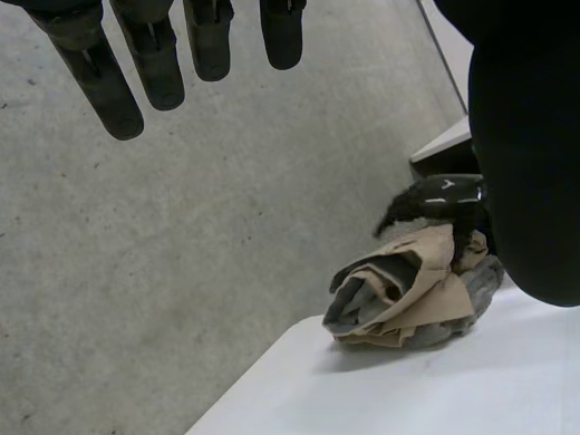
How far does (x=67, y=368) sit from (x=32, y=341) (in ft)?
0.19

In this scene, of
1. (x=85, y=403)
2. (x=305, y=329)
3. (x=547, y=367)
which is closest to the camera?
(x=547, y=367)

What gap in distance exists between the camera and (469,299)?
55.0cm

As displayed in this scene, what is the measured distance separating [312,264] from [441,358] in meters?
0.56

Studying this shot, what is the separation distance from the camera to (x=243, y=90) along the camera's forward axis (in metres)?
1.07

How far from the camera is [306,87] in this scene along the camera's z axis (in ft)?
4.27

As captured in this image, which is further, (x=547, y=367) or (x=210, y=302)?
(x=210, y=302)

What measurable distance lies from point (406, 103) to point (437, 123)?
323mm

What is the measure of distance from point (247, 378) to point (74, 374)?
292 millimetres

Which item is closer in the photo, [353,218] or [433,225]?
[433,225]

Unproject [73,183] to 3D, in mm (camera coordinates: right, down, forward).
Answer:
(-336, -52, 683)

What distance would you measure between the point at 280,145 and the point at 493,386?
2.639ft

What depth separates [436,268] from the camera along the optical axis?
52.0cm

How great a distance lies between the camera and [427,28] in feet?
8.24

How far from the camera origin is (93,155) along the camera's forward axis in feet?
2.38

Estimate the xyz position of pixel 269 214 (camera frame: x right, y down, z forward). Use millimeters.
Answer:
(-47, -6, 1003)

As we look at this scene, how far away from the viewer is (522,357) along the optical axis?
451mm

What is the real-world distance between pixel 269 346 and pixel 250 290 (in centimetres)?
11.9

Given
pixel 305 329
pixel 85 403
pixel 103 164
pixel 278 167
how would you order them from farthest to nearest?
pixel 278 167, pixel 305 329, pixel 103 164, pixel 85 403

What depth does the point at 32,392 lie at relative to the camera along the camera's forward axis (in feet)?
1.81

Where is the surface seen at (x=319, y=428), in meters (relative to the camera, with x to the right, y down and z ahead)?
(0.035, 0.251, 0.506)

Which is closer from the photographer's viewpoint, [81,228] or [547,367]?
[547,367]

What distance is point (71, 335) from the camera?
609 millimetres
